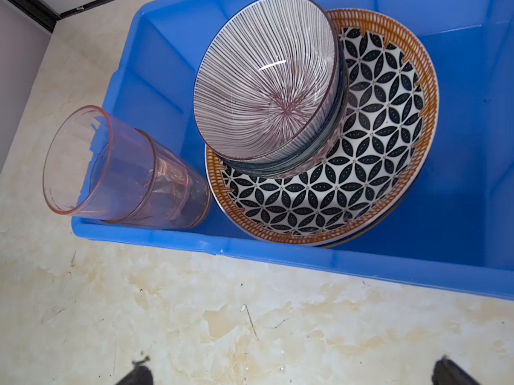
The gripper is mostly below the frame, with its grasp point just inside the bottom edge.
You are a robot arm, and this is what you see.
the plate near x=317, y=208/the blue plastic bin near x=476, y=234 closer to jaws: the plate
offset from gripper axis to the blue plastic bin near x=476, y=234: 5.7 inches right, 1.0 inches down
